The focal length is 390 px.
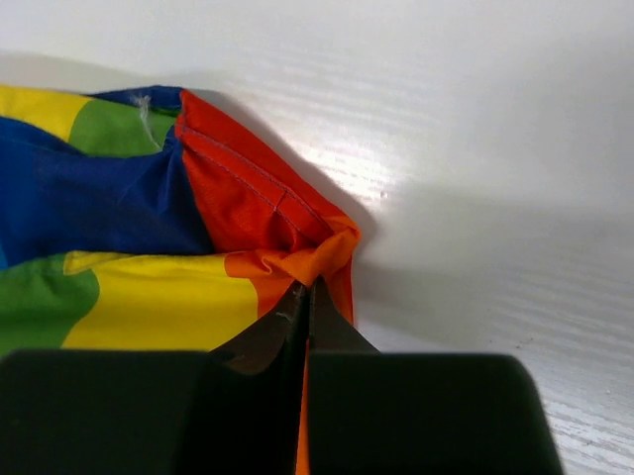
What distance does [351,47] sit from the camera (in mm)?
145

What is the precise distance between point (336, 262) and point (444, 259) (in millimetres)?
42

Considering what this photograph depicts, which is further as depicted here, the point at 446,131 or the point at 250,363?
the point at 446,131

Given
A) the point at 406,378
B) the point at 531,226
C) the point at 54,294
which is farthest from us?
the point at 54,294

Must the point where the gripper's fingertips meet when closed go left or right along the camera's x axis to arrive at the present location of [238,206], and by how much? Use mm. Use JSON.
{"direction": "left", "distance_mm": 28}

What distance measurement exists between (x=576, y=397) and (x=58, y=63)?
26.6 cm

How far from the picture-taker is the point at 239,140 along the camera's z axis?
151 millimetres

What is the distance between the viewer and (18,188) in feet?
0.580

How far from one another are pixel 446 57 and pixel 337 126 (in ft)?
0.149

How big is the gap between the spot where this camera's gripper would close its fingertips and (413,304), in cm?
4.3

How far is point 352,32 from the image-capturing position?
144 mm

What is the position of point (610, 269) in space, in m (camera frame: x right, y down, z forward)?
(0.099, 0.012, 0.132)

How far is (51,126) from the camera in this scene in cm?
17.1

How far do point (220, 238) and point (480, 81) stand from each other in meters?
0.114

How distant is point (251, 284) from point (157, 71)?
10.3 cm

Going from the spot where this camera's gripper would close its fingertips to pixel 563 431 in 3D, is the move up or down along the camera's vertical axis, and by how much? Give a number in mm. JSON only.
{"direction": "down", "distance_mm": 56}

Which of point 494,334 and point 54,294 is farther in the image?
point 54,294

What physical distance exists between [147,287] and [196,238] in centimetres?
3.2

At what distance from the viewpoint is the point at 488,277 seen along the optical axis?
145 mm

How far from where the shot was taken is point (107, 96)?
170mm

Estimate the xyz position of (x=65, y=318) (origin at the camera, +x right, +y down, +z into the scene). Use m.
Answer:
(-0.118, 0.038, 0.177)

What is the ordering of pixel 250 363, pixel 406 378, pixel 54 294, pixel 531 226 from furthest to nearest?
pixel 54 294 > pixel 531 226 > pixel 250 363 > pixel 406 378

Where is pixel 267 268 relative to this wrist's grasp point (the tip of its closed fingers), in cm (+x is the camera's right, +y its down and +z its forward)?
(-1.6, -0.7, 0.0)

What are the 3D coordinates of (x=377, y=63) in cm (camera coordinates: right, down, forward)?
(2.0, -6.4, 14.3)

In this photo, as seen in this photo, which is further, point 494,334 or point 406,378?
point 494,334

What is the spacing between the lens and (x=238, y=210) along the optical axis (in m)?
0.153

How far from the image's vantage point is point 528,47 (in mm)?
128
